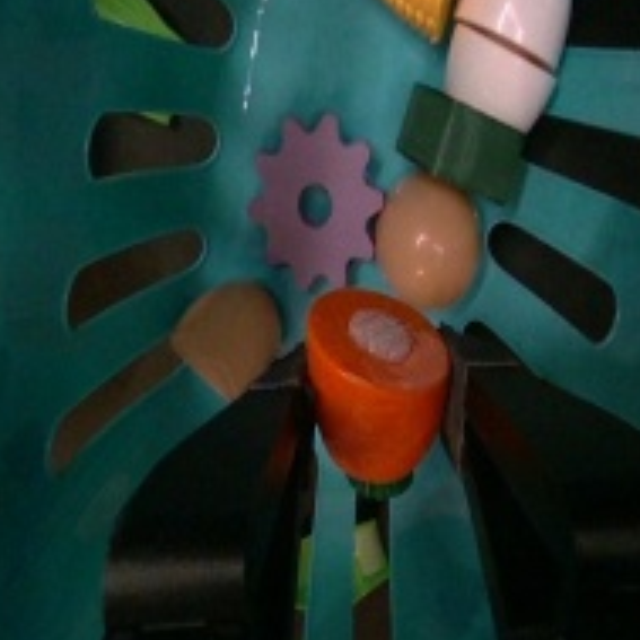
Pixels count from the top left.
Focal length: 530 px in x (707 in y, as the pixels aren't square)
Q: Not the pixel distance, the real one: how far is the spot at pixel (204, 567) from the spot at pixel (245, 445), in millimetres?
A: They're about 22 mm apart.
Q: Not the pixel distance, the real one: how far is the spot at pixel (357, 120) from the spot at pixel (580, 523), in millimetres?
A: They're about 153 mm apart.
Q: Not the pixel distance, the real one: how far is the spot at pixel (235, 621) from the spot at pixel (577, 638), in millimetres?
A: They're about 47 mm apart.
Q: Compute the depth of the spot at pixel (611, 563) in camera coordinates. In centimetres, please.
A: Close to 6.9 cm.
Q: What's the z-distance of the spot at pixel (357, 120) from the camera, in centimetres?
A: Around 20.1 cm.
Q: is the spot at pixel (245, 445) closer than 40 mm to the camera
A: no
